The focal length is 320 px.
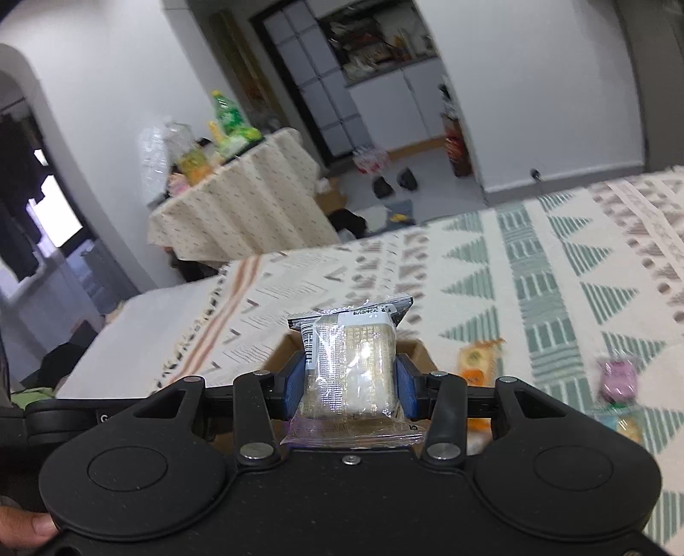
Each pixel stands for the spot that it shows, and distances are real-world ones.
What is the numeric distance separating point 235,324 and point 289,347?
362 mm

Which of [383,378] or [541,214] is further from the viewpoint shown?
[541,214]

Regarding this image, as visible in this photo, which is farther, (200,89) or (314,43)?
(314,43)

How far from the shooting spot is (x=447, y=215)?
1.52 metres

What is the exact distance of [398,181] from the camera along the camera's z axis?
77.55 inches

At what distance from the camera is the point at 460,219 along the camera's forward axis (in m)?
0.55

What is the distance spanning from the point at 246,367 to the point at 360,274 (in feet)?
0.83

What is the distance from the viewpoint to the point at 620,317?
0.820 ft

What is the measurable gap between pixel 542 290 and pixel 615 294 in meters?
0.10

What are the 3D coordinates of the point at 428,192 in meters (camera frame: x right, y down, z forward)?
(0.465, -0.529, 1.811)

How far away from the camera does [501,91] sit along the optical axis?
3.545 ft

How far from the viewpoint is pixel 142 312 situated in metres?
0.94

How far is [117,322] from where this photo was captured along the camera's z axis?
1.00 meters

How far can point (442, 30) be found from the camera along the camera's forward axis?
38.41 inches

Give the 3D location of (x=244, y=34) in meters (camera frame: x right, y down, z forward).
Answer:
(-1.116, -2.593, 2.477)

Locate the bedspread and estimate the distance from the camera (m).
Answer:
(535, 274), 0.367 m

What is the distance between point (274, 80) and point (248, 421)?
11.621 feet

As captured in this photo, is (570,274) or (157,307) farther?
(157,307)

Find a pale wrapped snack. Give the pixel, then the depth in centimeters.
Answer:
[351,368], 12.9 centimeters
